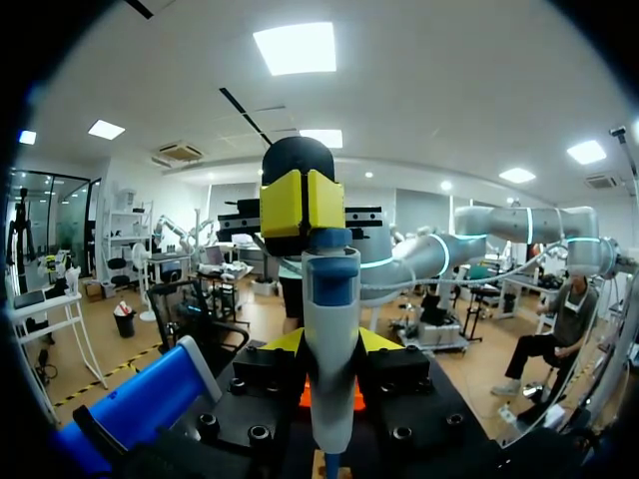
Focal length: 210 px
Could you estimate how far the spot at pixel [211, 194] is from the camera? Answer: roughly 552 cm
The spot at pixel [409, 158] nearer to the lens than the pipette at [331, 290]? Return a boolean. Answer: false
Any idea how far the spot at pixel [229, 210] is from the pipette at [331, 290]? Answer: roughly 625 cm
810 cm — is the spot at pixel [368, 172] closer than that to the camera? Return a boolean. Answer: true
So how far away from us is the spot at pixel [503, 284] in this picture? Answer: roughly 261 cm
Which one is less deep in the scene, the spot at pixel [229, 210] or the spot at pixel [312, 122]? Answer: the spot at pixel [312, 122]
